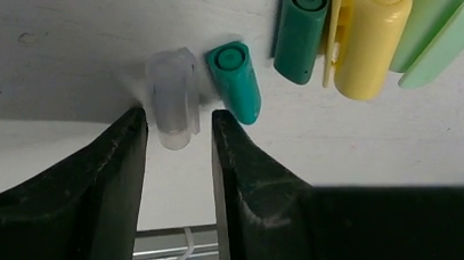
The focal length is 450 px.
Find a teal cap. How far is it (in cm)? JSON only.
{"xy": [234, 81], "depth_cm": 13.0}
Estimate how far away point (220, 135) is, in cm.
11.6
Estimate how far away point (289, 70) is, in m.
0.135
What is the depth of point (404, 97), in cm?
19.3
